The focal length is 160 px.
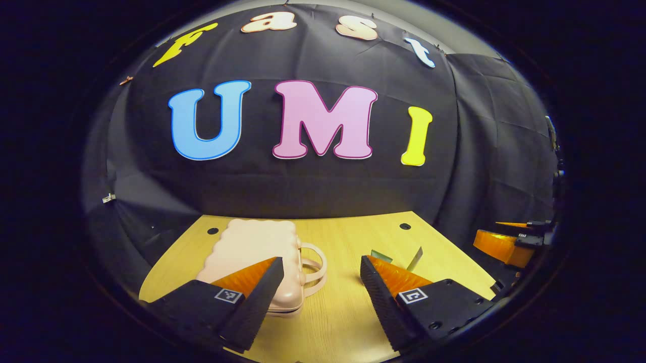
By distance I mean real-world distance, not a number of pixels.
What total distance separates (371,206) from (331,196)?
20.2cm

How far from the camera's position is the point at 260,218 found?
2.200 feet

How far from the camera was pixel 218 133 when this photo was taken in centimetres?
43.6

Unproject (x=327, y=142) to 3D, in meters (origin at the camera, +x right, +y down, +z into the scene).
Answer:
(0.018, -0.166, 0.534)

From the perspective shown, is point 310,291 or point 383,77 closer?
point 310,291

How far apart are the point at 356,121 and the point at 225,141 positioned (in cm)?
45.5

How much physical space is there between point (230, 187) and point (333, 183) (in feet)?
1.325

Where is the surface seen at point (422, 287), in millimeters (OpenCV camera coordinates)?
(62, 72, 66)

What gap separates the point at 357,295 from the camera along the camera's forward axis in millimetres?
324

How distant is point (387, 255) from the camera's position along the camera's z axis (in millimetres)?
484

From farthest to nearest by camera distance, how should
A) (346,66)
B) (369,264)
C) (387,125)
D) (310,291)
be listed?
1. (387,125)
2. (346,66)
3. (310,291)
4. (369,264)

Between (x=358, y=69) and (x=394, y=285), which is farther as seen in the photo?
(x=358, y=69)

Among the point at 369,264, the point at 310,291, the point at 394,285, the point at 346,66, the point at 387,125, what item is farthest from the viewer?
the point at 387,125

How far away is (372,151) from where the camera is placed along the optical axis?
0.575 m

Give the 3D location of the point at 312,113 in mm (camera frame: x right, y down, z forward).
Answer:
(-32, -266, 479)

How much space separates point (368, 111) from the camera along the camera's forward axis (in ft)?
1.649

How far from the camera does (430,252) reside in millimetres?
464

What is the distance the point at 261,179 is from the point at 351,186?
0.348 meters

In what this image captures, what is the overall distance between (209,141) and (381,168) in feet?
2.151

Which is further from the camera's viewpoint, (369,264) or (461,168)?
(461,168)

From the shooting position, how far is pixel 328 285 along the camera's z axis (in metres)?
0.366

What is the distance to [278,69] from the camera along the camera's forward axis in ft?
1.261

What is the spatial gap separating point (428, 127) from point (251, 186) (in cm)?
77.9
